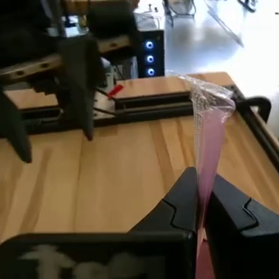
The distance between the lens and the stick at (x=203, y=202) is eighty-one millimetres.
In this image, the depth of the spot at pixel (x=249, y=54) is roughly two thousand seven hundred three millimetres.
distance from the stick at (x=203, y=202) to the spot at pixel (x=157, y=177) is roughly three hundred sixty-six millimetres
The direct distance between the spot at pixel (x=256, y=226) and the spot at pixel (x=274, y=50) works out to three thousand two hundred eighty-four millimetres.
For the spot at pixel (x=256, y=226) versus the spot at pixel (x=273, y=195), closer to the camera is the spot at pixel (x=256, y=226).
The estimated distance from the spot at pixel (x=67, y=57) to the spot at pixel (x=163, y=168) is two hundred ninety-seven millimetres.
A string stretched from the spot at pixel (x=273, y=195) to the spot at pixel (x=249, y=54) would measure two thousand seven hundred forty-three millimetres.
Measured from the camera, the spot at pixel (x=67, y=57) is two hundred three millimetres away.
